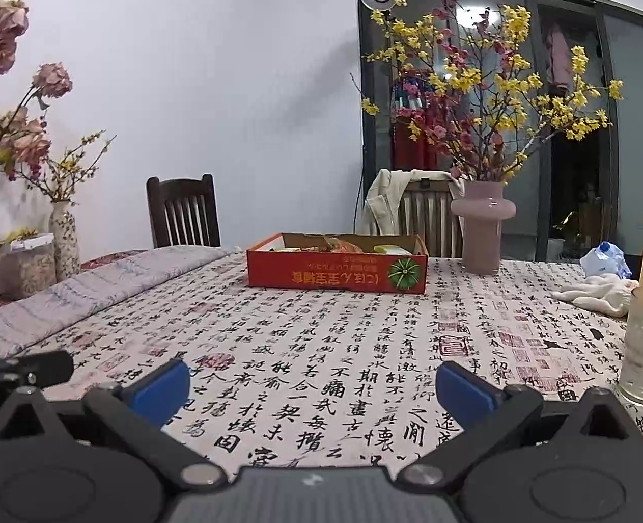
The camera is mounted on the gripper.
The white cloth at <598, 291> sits 520 millimeters from the camera.
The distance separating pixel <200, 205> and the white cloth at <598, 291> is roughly 1396 millimeters.
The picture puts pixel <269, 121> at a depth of 2172 millimeters.
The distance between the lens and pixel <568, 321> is 487 millimeters.
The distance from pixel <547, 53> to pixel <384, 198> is 1958 millimeters.
